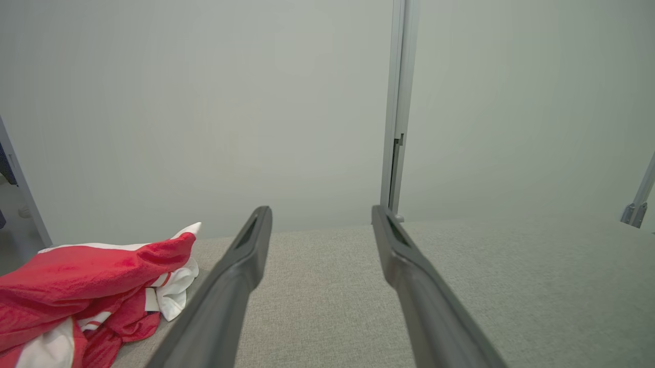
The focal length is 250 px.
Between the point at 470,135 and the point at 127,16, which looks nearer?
the point at 127,16

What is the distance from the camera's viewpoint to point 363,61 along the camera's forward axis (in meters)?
0.646

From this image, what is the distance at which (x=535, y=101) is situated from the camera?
740mm

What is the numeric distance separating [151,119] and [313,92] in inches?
16.22

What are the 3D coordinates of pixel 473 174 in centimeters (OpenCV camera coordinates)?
(46.8, -0.9, 80.1)

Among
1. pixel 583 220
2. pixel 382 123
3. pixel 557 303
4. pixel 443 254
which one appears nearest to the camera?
pixel 557 303

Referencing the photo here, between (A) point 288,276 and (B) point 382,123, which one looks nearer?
(A) point 288,276

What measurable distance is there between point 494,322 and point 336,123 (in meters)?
0.544

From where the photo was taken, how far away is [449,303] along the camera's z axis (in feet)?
0.204

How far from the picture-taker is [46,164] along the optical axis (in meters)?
0.611

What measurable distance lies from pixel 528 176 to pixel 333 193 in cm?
65.7

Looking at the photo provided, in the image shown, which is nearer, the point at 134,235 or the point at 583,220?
the point at 583,220

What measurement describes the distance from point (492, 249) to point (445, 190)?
43.9 centimetres

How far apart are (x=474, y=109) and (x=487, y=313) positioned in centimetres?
62.9

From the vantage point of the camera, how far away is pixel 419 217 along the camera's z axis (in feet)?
2.739

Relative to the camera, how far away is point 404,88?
69.1 centimetres

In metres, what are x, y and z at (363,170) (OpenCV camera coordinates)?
(0.109, -0.019, 0.744)

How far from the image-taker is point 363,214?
791mm

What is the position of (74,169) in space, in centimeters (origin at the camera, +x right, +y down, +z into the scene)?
(-65.4, -2.0, 62.7)

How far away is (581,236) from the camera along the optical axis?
0.430m

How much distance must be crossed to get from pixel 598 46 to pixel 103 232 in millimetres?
1553

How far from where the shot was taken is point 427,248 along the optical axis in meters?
0.401

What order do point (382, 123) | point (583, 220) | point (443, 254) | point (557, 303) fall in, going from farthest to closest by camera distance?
point (382, 123) → point (583, 220) → point (443, 254) → point (557, 303)
